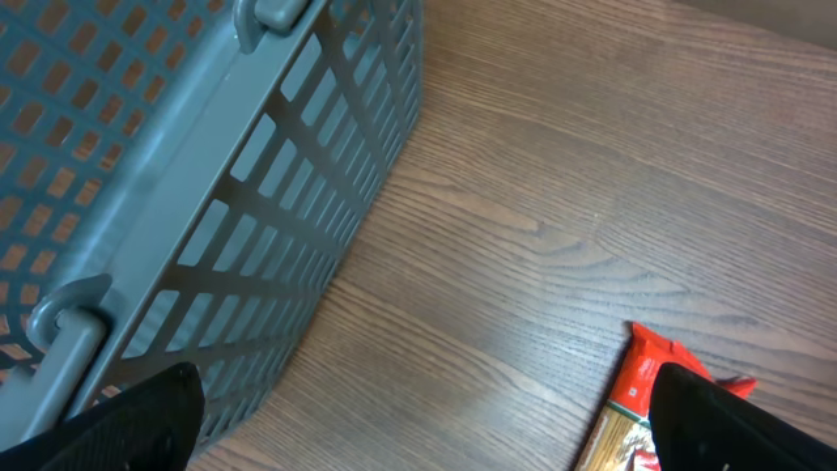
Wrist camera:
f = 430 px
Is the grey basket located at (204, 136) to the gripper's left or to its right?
Left
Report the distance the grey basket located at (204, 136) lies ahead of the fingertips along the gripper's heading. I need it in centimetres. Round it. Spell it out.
Seven centimetres
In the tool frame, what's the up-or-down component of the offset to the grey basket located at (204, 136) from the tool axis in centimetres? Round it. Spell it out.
Up by four centimetres
